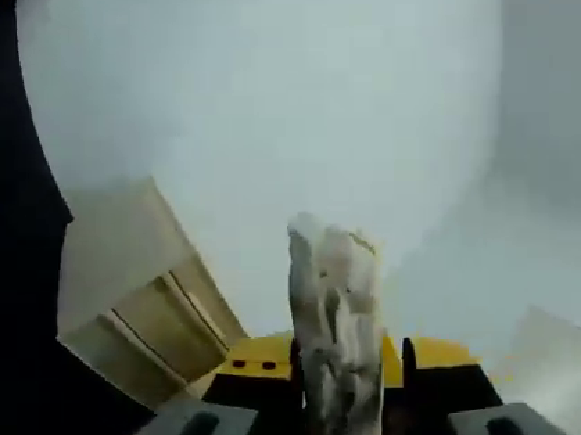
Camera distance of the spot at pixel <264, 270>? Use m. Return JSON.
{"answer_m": 0.650}
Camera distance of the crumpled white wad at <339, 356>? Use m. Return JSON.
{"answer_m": 0.088}
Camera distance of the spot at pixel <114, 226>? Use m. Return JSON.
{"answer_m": 0.276}
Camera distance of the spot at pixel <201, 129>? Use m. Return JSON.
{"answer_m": 0.442}
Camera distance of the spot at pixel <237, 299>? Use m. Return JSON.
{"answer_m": 0.633}
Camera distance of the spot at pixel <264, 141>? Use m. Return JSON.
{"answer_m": 0.523}
